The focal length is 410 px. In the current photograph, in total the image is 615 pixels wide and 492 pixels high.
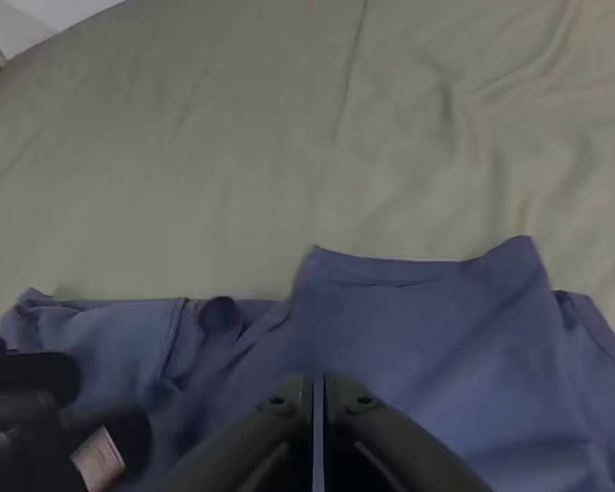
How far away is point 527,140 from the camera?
0.305 m

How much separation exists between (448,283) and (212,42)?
0.511m

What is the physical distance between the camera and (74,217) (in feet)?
1.267

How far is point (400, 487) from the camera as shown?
64mm

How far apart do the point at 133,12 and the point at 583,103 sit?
949mm

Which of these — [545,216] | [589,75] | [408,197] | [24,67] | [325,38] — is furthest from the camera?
[24,67]

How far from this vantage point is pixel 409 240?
0.279 meters

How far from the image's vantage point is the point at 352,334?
8.75 inches

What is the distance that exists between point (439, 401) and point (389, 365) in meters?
0.033

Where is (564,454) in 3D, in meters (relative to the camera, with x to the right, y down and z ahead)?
(0.122, 0.104, 0.160)

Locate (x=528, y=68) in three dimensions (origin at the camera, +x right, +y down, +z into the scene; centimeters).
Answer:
(22.8, -17.9, 35.9)

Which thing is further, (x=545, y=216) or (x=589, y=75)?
(x=589, y=75)

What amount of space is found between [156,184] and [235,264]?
0.144 m

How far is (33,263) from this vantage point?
362 millimetres

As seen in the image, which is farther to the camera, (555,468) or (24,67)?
(24,67)

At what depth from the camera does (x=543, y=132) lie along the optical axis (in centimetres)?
30.5

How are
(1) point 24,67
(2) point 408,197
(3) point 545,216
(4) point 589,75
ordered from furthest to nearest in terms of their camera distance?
(1) point 24,67 > (4) point 589,75 > (2) point 408,197 > (3) point 545,216

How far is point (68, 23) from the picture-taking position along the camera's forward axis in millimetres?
988

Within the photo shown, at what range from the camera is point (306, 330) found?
23.0 cm

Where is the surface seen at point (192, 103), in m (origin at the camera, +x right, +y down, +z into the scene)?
(-0.137, -0.168, 0.459)

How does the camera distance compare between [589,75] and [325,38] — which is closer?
[589,75]

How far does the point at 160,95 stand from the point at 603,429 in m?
0.561

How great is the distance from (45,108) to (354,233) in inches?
24.58
